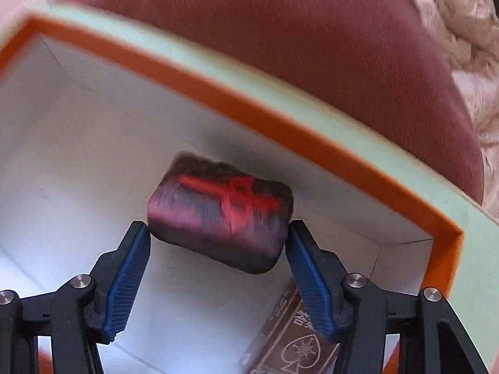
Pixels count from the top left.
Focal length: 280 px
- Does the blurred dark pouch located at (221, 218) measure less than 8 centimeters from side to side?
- yes
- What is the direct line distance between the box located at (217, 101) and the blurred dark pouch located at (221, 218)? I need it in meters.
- 0.047 meters
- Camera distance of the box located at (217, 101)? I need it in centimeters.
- 11.3 centimeters
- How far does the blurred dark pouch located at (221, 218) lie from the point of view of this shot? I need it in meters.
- 0.099 meters
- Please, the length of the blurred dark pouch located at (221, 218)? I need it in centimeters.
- 5.4 centimeters
